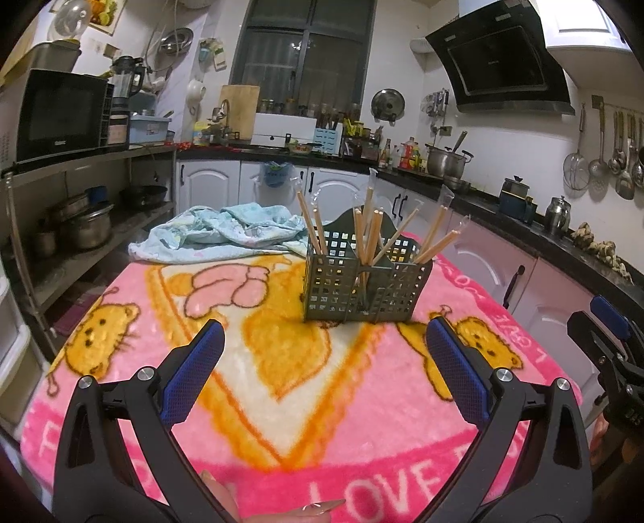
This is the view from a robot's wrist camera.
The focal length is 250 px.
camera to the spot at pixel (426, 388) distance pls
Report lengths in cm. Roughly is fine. 25
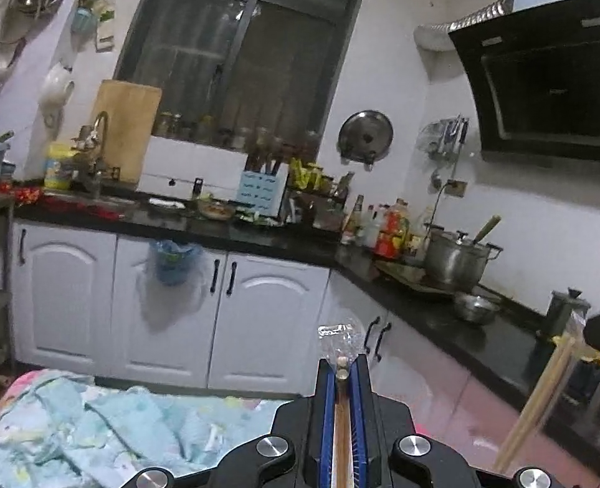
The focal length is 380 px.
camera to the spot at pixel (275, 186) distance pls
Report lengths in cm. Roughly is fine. 192
